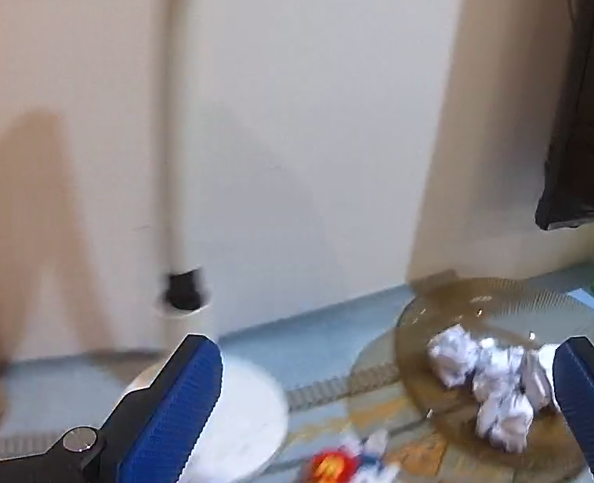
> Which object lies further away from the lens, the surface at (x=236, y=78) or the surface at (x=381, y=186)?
The surface at (x=381, y=186), by depth.
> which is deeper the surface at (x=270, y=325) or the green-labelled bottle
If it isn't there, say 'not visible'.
not visible
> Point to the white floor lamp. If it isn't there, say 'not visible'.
(x=175, y=40)
